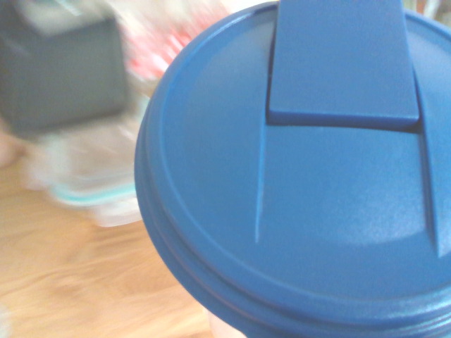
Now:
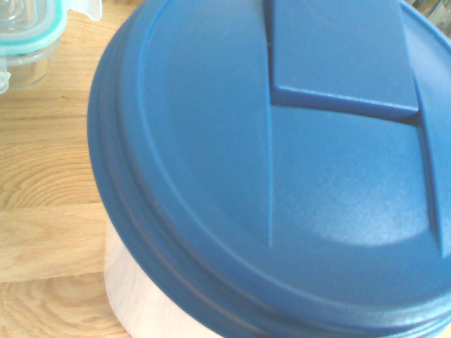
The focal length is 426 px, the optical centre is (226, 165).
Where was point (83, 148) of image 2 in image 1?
hidden
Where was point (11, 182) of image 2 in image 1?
[147, 268]
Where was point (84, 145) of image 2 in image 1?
hidden
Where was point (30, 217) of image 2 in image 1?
[163, 292]
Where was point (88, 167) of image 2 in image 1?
hidden
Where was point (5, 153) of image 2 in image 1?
[139, 247]
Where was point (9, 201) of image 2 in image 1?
[148, 282]
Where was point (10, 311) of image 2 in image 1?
out of view
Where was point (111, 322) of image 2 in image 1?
out of view
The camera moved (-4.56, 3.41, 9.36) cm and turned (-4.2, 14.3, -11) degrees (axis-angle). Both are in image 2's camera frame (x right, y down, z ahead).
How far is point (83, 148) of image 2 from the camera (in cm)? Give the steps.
Match in image 1: hidden, so can't triangulate
Estimated depth ≈ 33.0 cm
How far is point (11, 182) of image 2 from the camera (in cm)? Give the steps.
Match in image 1: (147, 268)
Lens distortion: small
Without the rotation = (147, 268) rotated by (4.2, -14.3, 11) degrees = (14, 214)
Parallax in y = 214 - 182 = 32 px
Pixels from centre = 214 - 165 = 49 px
Depth = (focal length * move down - pixels from centre * move ahead) / parallax = (426 * 3.41 - 49 * 9.36) / 32 = (1452.66 - 458.64) / 32 = 994.02 / 32 = 31.1 cm
